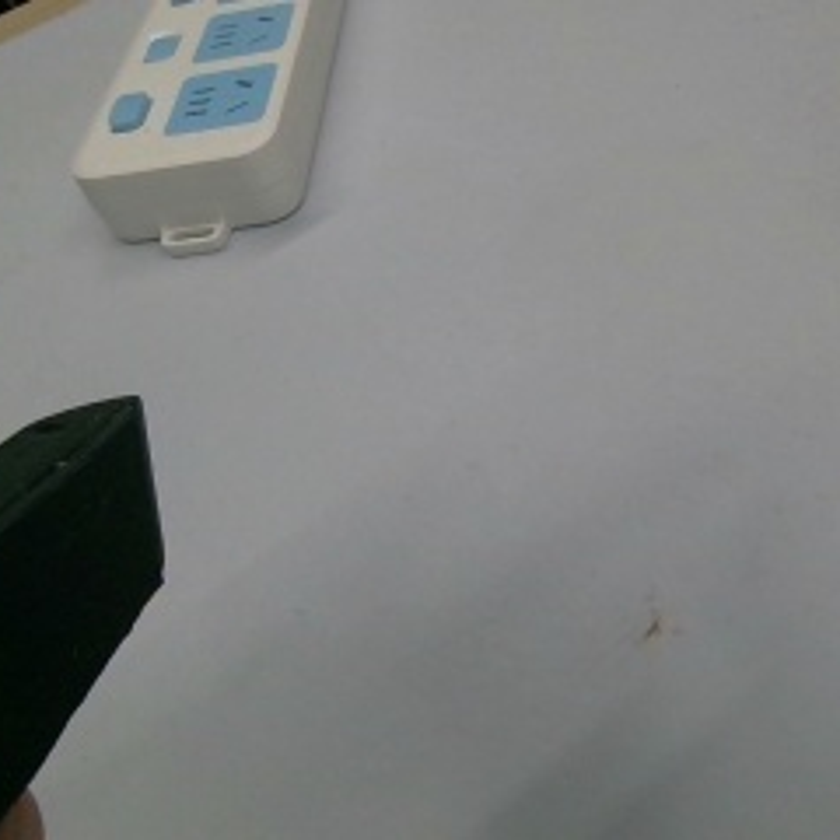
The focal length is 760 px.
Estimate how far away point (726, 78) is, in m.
0.256
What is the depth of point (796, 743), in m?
0.138
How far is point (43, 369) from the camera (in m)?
0.231
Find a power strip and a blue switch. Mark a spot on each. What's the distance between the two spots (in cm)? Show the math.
Power strip: at (201, 141), depth ≈ 23.6 cm
Blue switch: at (134, 106), depth ≈ 25.1 cm
Gap in the image plane ≈ 3.3 cm
Depth gap = 25.1 − 23.6 = 1.5 cm
Distance = √(gap in the image plane² + depth gap²) = √(3.3² + 1.5²) = 3.6 cm
